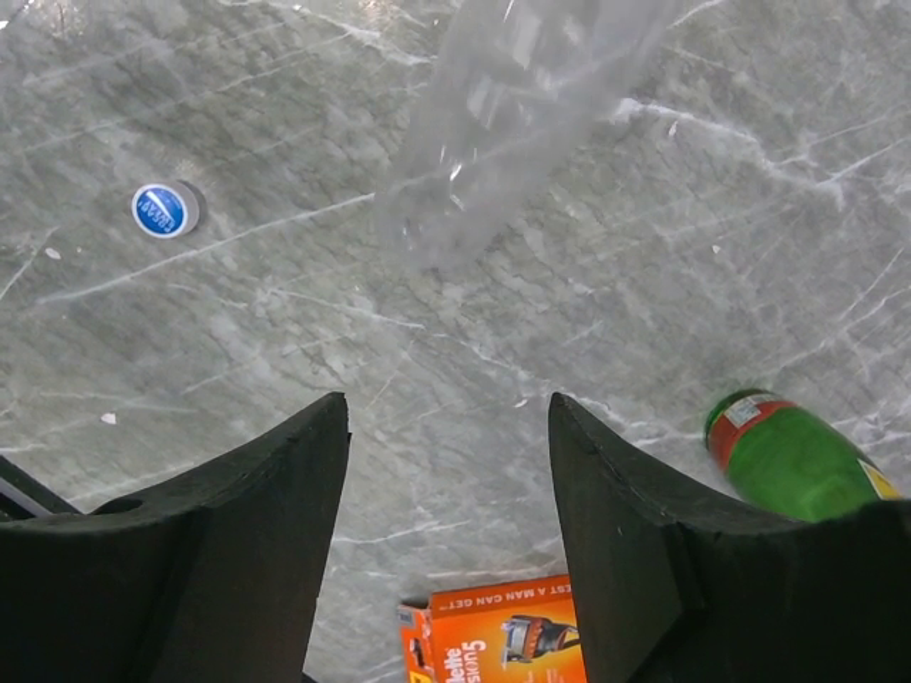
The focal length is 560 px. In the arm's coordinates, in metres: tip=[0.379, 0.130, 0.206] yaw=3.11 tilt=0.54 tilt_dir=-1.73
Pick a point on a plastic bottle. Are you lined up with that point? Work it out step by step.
Plastic bottle: at (530, 70)
Where the gripper would land: (437, 260)
Error right in the picture: about 0.052 m
Error up in the picture: about 0.103 m
Picture right, in the arm's axes = (cos(yaw), sin(yaw)) = (cos(3.11), sin(3.11)) = (-1.000, 0.032)
Picture up, in the arm's axes = (-sin(yaw), cos(yaw)) = (-0.032, -1.000)
Move = error right * picture right + error up * picture up = 0.052 * (-1.000, 0.032) + 0.103 * (-0.032, -1.000) = (-0.055, -0.101) m
Target = tip + move = (0.379, 0.130) + (-0.055, -0.101) = (0.324, 0.029) m
Length of the move = sqrt((-0.055)^2 + (-0.101)^2) = 0.115 m
Lined up (within 0.02 m)? 0.115 >= 0.02, so no
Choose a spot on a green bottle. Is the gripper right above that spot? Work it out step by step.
Green bottle: at (786, 461)
Where the gripper would land: (437, 260)
Error right in the picture: about 0.190 m
Error up in the picture: about -0.101 m
Picture right, in the arm's axes = (cos(yaw), sin(yaw)) = (cos(3.11), sin(3.11)) = (-1.000, 0.032)
Picture up, in the arm's axes = (-sin(yaw), cos(yaw)) = (-0.032, -1.000)
Move = error right * picture right + error up * picture up = 0.190 * (-1.000, 0.032) + (-0.101) * (-0.032, -1.000) = (-0.187, 0.107) m
Target = tip + move = (0.379, 0.130) + (-0.187, 0.107) = (0.192, 0.237) m
Length of the move = sqrt((-0.187)^2 + 0.107^2) = 0.215 m
Lined up (within 0.02 m)? 0.215 >= 0.02, so no
